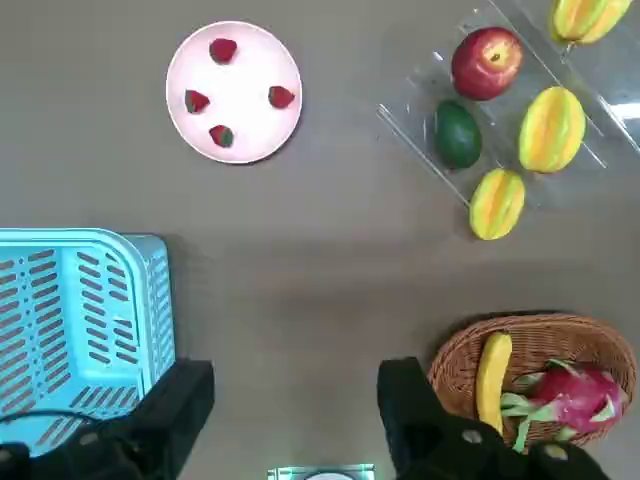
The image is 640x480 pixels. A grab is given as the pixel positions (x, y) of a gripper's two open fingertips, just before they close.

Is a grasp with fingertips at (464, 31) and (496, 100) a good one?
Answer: Yes

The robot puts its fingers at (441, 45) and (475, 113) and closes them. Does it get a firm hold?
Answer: No

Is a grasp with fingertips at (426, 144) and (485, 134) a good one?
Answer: Yes

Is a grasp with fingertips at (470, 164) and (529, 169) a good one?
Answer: No

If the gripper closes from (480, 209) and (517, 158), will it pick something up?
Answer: No

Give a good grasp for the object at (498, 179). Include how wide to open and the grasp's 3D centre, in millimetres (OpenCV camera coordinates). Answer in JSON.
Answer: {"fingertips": [[465, 200], [521, 214]], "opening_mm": 89, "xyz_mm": [250, -53, 565]}

